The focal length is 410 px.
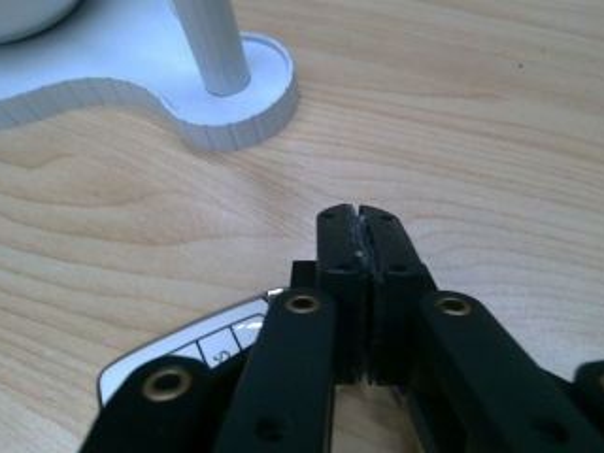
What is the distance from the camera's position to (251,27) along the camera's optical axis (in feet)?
0.70

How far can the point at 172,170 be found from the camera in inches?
6.76

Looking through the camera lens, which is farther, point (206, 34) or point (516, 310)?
point (206, 34)

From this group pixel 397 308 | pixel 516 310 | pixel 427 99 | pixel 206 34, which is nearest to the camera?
pixel 397 308

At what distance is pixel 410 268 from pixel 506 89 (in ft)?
0.44

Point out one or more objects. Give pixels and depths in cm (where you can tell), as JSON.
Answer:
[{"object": "upright post", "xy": [214, 46], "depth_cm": 15.6}, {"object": "white stand", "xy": [233, 114], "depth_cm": 16.5}, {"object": "silver car key fob", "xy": [206, 352]}]

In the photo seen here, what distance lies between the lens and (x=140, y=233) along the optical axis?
6.23 inches

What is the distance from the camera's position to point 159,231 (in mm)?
158

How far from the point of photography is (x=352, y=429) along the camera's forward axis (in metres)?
0.12

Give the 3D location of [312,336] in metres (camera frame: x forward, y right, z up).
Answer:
(0.065, 0.002, -0.017)

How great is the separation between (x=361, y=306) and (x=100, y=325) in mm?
101

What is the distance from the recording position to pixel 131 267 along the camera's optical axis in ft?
0.50

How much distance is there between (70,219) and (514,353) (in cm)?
16.3

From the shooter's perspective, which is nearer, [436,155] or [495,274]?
[495,274]

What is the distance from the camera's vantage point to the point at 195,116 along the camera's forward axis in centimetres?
16.7

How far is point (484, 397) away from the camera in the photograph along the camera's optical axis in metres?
0.05

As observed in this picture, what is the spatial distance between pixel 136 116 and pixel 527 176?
0.17m

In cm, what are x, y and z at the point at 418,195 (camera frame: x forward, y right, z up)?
(15.3, 4.4, 1.2)
